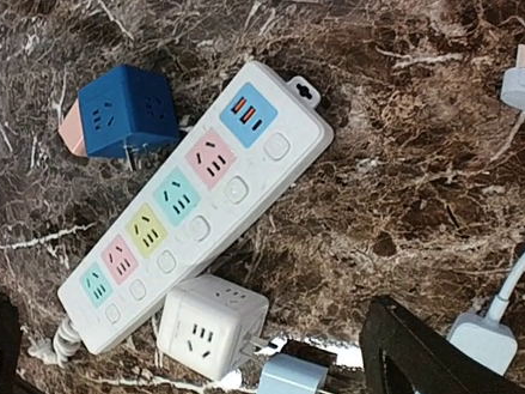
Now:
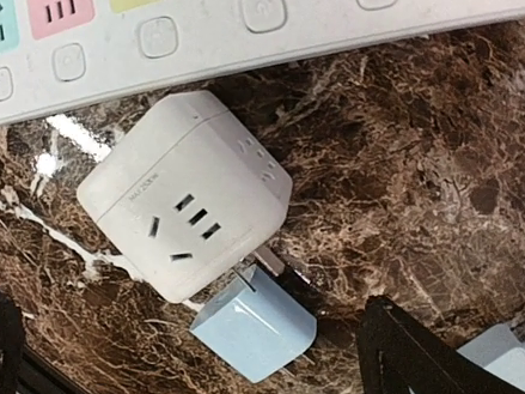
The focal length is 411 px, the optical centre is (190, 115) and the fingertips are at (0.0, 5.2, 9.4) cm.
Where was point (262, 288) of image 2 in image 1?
[277, 360]
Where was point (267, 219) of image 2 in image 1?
[228, 321]
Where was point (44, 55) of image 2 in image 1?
[126, 291]
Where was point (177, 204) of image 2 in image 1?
[193, 331]
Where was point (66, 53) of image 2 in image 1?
[134, 286]
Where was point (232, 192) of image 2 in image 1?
[211, 315]
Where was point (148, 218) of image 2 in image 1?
[186, 342]
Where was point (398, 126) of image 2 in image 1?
[306, 240]
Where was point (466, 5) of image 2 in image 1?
[281, 167]
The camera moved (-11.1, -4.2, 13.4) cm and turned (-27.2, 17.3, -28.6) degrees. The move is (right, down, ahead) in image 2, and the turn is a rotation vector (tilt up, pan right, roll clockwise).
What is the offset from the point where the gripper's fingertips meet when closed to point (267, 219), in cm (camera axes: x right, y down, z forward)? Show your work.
In image 1: (228, 321)
Lens distortion: significant, but it mostly cancels in the depth
Corrected for the turn = (228, 321) rotated by (27.2, -17.3, 28.6) degrees = (57, 84)
Shift in x = 57 - 267 = -210 px
Pixels from centre = 57 - 190 = -133 px
Depth = (focal length * move right - pixels from centre * move ahead) / shift = (411 * (-11.1) - (-133) * 13.4) / (-210) = (-4562.1 - (-1782.2)) / (-210) = -2779.9 / (-210) = 13.2 cm
Right of the camera ~ 2.5 cm
Down from the camera ~ 3.5 cm
From the fingertips = (right, down, depth) - fingertips = (2.5, 3.5, 13.2) - (0.0, 5.2, 9.4) = (2.5, -1.7, 3.8) cm
Between the fingers? no
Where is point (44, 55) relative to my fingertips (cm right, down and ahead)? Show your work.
In image 1: (126, 291)
Lens distortion: too large to triangulate
Depth by eye ~ 17.2 cm
Right of the camera ~ -6.4 cm
Down from the camera ~ -2.6 cm
From the fingertips = (right, down, depth) - fingertips = (-6.4, -2.6, 17.2) - (0.0, 5.2, 9.4) = (-6.4, -7.8, 7.8) cm
Between the fingers? no
